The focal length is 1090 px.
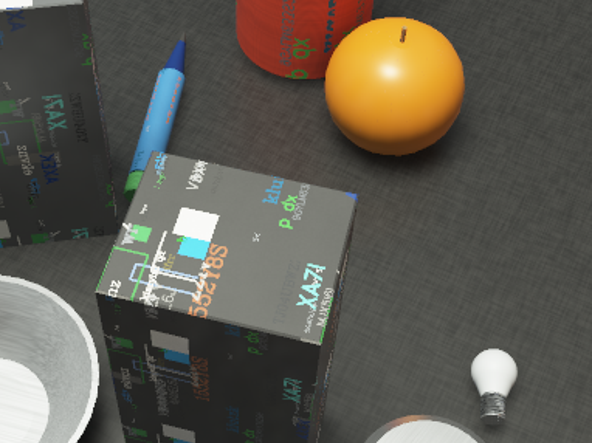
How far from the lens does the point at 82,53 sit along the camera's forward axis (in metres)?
0.467

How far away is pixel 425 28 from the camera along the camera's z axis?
1.932 feet

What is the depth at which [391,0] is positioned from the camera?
2.283 ft

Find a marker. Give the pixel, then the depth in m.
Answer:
(158, 115), 0.611 m

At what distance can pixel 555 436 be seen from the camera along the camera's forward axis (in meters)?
0.529

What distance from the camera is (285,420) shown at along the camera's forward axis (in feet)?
1.313

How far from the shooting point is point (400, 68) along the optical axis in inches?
22.42

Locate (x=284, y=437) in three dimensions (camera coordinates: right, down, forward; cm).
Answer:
(-0.4, 8.2, 41.3)

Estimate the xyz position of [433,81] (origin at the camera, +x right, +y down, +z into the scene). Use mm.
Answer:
(72, -73, 572)

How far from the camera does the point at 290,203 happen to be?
37.9 centimetres

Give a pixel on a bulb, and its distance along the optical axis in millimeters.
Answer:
[493, 383], 523 millimeters

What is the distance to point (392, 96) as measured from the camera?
22.43 inches
